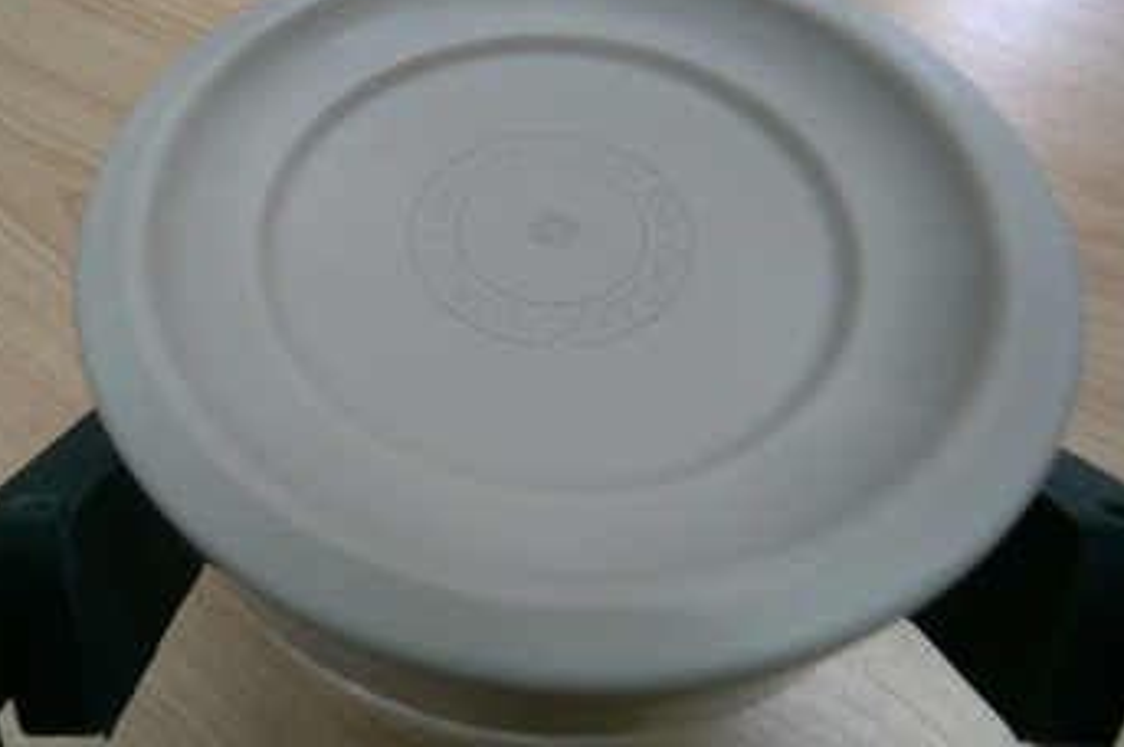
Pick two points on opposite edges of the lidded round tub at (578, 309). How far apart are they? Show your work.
Physical size: about 9.3 cm
Opposite edges: (83, 347), (1079, 347)
Size in pixels = 1079 - 83 = 996 px
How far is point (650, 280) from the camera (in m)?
0.078
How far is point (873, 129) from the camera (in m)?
0.082
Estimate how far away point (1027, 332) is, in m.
0.066
